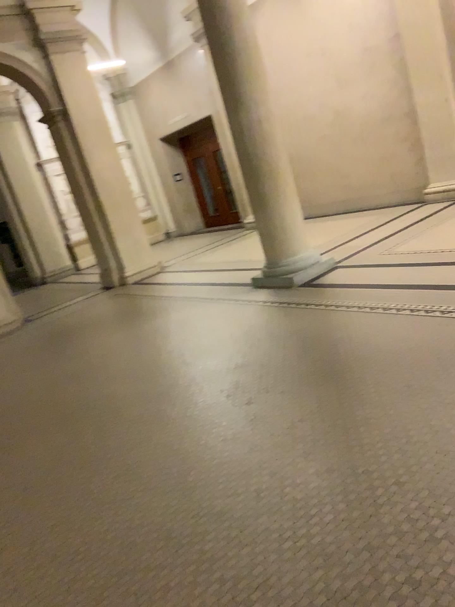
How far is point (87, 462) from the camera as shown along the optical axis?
9.86 ft

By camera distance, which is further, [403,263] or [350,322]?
[403,263]

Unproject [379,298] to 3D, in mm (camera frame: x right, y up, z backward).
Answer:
(1300, -16, -4293)

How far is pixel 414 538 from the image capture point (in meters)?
1.80

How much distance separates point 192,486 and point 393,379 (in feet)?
4.27

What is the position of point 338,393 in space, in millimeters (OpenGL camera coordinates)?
(660, -567, -2961)

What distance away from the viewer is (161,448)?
9.59 ft

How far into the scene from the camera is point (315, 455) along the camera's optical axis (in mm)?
2441

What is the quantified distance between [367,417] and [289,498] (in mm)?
680

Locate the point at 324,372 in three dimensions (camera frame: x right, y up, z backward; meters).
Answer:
(0.64, -0.49, -3.29)

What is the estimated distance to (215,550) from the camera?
202 cm

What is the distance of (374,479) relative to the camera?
2.15 metres

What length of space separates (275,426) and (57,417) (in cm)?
186

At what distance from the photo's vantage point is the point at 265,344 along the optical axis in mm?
4098

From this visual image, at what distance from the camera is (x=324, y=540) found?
1.90 metres

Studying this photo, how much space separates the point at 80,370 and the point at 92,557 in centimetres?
275

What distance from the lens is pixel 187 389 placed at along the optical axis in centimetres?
366

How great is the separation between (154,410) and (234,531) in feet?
4.86

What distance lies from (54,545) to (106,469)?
56cm
